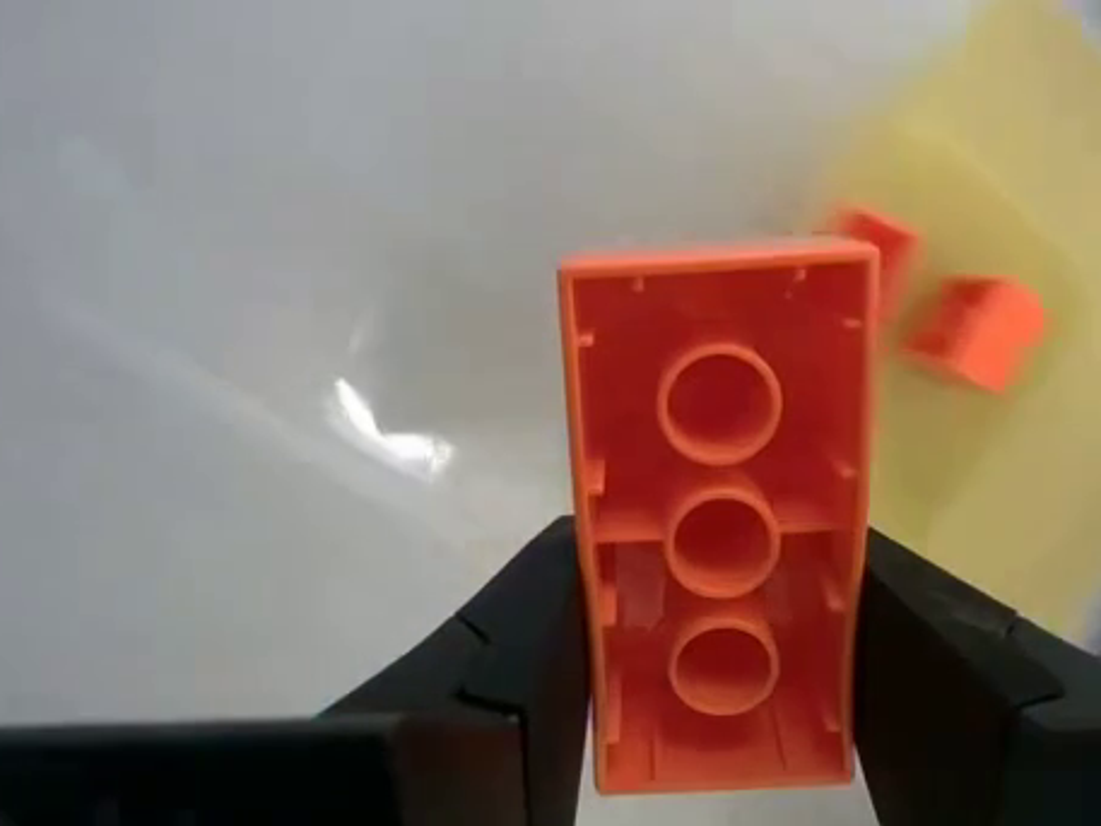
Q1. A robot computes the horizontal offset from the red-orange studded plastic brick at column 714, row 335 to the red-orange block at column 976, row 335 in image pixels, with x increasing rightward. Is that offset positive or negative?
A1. Positive

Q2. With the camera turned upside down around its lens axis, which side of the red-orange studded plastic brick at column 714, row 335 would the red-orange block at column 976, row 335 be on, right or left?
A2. Left

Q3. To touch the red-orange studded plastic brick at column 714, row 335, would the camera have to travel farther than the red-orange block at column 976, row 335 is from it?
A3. No

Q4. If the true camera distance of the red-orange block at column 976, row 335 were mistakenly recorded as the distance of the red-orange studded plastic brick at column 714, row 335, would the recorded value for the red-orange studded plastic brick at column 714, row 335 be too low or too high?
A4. Too high

